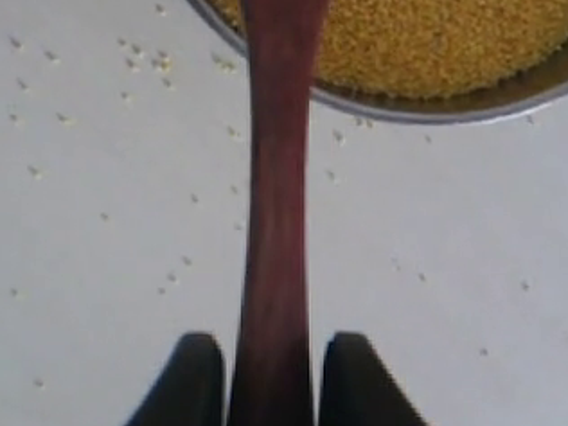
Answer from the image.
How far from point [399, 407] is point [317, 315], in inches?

About 6.6 inches.

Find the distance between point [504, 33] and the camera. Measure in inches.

Depth: 7.9 inches.

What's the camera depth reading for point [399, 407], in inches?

Point [399, 407] sits about 3.9 inches away.

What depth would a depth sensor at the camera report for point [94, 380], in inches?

Close to 10.2 inches.

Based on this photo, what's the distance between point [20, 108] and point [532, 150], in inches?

Looks like 5.8 inches.

